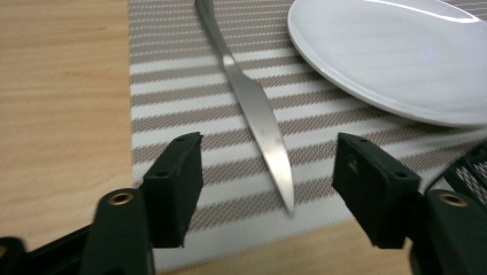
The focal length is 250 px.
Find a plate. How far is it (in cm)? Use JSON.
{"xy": [396, 63], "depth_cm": 21.2}
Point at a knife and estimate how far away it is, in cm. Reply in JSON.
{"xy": [253, 108], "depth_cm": 17.0}
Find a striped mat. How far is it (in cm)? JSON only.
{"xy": [172, 103], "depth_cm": 16.9}
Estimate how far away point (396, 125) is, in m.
0.174
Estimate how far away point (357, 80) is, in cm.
19.2
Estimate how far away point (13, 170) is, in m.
0.133
